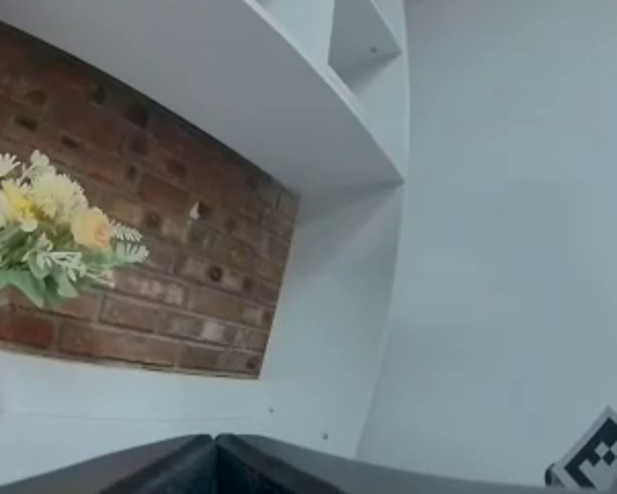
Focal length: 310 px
Input: depth from camera for point (x=302, y=72)
Output: Close to 36.7 centimeters.
Input: Which one's further back, point (x=247, y=269) or point (x=343, y=306)?
Output: That's point (x=247, y=269).
Input: Which has the larger distance to the camera, point (x=99, y=384) or point (x=413, y=464)?
Output: Point (x=413, y=464) is further.
